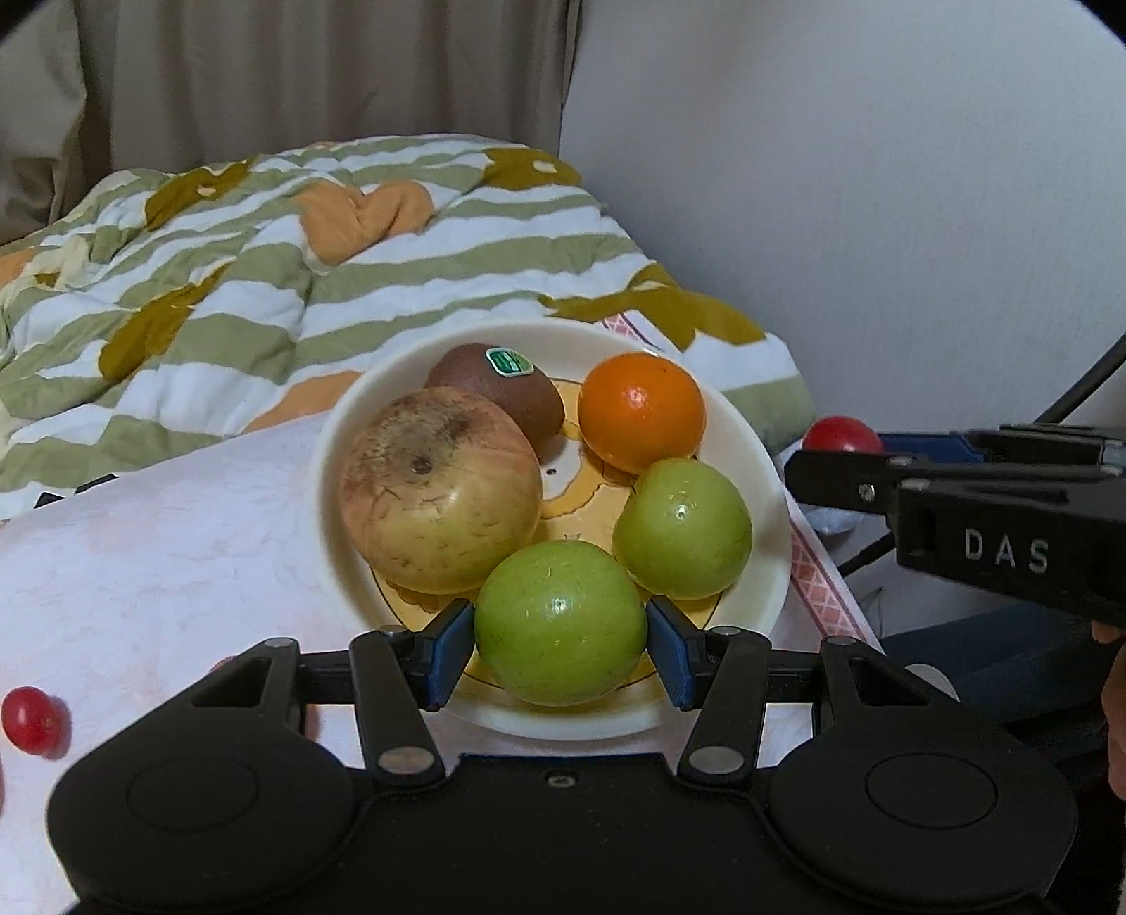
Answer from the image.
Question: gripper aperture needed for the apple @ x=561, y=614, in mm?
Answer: 46 mm

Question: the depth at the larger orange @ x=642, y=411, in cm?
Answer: 21.9 cm

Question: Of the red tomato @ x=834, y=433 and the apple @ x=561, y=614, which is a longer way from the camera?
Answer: The red tomato

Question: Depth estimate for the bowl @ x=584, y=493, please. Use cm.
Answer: 23.8 cm

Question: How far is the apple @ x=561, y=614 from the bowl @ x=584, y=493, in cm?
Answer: 11.3 cm

